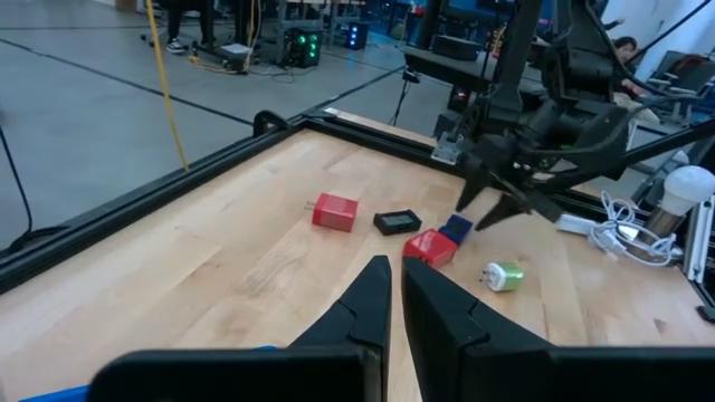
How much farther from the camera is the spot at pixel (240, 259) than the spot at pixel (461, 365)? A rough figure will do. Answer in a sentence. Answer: The distance from the camera to the spot at pixel (240, 259) exceeds that to the spot at pixel (461, 365) by 354 mm.
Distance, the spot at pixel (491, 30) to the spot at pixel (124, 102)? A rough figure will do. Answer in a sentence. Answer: The spot at pixel (124, 102) lies at a distance from the spot at pixel (491, 30) of about 2878 mm.
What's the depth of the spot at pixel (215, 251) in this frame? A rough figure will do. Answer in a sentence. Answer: From where the picture was taken, the spot at pixel (215, 251) is about 417 mm away.
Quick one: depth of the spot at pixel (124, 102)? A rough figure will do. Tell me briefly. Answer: The spot at pixel (124, 102) sits 2846 mm from the camera.
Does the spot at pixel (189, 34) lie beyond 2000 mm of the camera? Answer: Yes.
